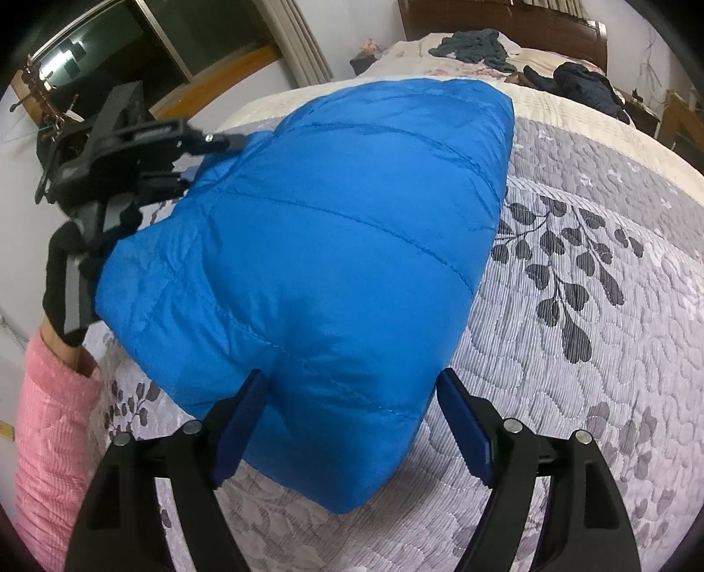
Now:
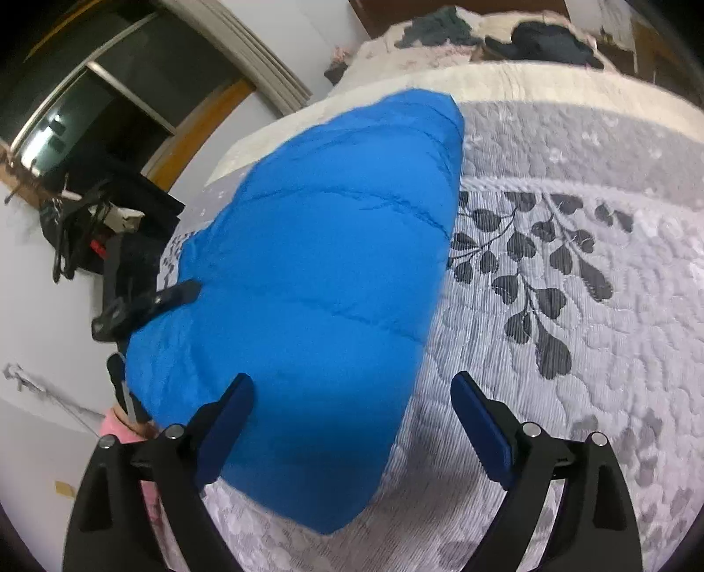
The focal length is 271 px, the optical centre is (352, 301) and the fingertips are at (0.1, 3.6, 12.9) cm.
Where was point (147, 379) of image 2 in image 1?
[130, 299]
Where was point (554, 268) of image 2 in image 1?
[579, 268]
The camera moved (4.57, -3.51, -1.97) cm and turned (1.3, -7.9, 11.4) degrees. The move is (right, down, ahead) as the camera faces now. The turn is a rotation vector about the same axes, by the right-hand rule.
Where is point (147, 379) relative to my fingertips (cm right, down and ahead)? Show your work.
Same point in image 1: (130, 299)
Lens distortion: too large to triangulate
Depth ≈ 15.9 cm
Right of the camera ≈ -15.9 cm
Down from the camera ≈ 6.1 cm
From the fingertips = (right, down, depth) − fingertips = (-15.9, 6.1, 15.9) − (0.1, 3.6, 12.9) = (-16.0, 2.5, 3.0) cm
Is that point where the fingertips would close? no
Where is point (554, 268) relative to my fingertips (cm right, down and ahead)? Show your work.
Same point in image 1: (579, 268)
Lens distortion: too large to triangulate
Depth ≈ 14.7 cm
Right of the camera ≈ 13.8 cm
Down from the camera ≈ -2.3 cm
From the fingertips = (right, down, depth) − fingertips = (13.8, -2.3, 14.7) − (0.1, 3.6, 12.9) = (13.7, -5.9, 1.8) cm
Is that point where the fingertips would close? no
